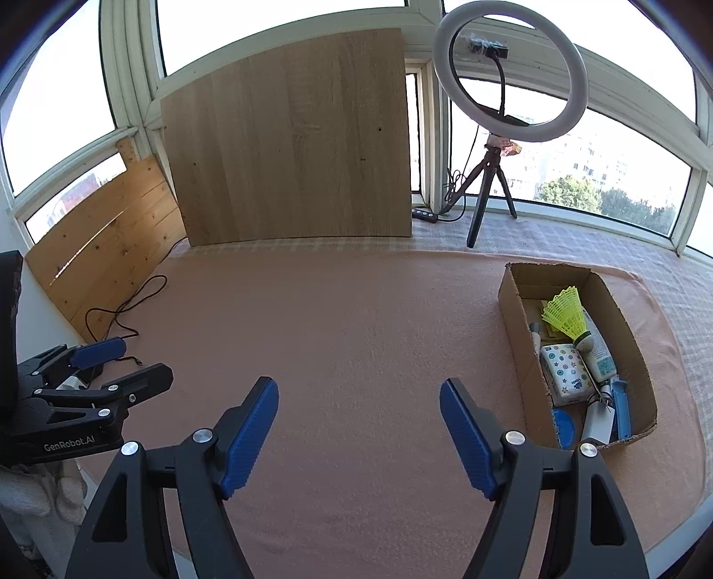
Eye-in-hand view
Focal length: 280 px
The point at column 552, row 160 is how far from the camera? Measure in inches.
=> 18.2in
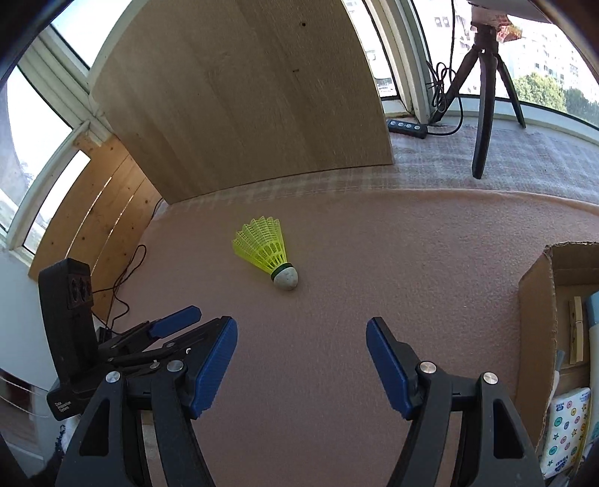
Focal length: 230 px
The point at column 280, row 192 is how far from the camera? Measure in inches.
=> 13.5in
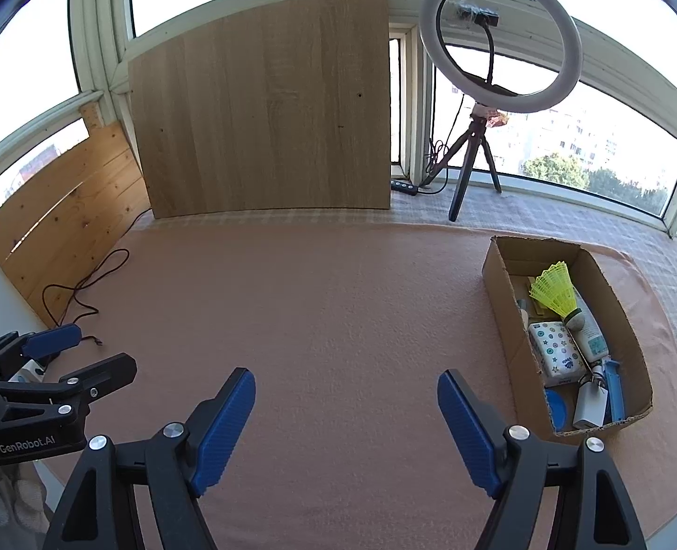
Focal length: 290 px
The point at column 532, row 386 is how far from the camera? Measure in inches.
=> 8.0in
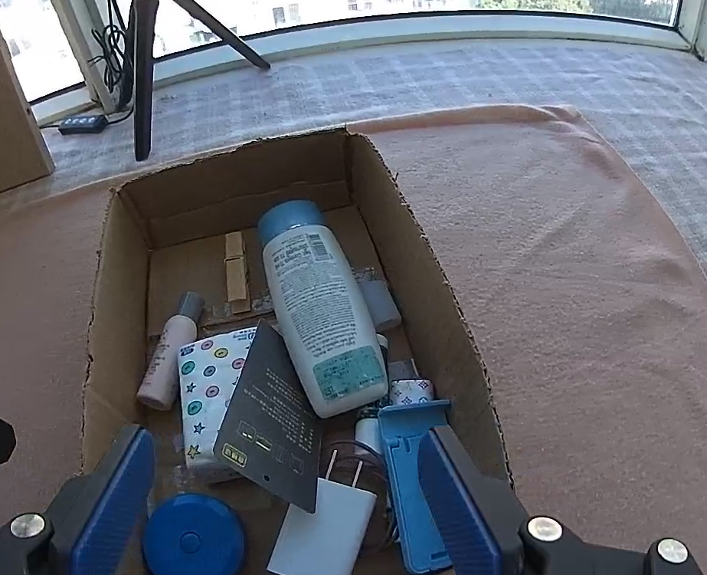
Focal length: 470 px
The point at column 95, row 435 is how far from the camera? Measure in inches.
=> 7.1in
